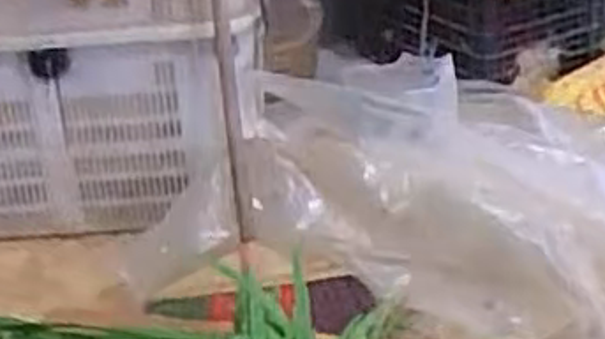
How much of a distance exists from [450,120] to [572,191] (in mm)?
180

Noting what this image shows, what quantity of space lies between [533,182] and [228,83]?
430 mm

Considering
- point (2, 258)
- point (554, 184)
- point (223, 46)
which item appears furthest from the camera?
point (2, 258)

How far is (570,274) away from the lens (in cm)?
121.0

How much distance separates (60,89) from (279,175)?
391 mm

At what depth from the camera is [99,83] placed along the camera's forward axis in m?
1.515

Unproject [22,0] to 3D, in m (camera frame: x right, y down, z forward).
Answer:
(-0.382, -0.229, 1.434)

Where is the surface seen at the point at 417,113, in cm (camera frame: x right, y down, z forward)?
(14.2, -6.9, 131.4)

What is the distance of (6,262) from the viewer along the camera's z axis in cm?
162.1

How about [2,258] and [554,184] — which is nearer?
[554,184]

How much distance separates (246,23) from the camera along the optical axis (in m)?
1.484

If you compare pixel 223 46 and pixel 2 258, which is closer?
pixel 223 46

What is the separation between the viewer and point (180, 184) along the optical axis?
62.59 inches

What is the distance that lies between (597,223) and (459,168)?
0.166 metres

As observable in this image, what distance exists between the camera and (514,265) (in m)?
1.236

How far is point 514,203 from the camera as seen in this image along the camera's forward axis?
3.975 feet

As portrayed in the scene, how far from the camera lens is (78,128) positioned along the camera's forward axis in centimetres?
154.9

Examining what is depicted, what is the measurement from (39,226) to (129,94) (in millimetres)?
273

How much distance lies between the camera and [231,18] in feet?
4.833

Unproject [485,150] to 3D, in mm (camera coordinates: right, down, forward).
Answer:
(222, -23, 1286)

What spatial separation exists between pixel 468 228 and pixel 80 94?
61.2cm

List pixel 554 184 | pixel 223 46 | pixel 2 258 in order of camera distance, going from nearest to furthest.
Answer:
pixel 554 184
pixel 223 46
pixel 2 258
